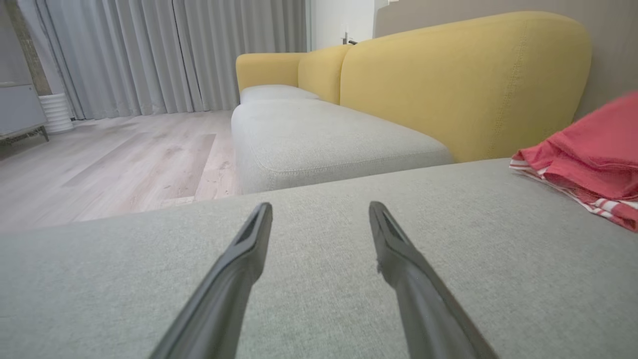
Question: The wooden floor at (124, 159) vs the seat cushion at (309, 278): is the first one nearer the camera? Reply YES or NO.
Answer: NO

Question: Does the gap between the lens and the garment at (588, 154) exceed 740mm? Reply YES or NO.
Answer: NO

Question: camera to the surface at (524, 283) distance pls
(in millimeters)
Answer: approximately 181mm

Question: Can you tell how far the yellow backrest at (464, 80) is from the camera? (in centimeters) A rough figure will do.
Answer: approximately 67cm

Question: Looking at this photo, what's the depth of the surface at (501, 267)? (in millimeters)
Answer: approximately 196mm

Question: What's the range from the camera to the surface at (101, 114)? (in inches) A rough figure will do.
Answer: approximately 115in

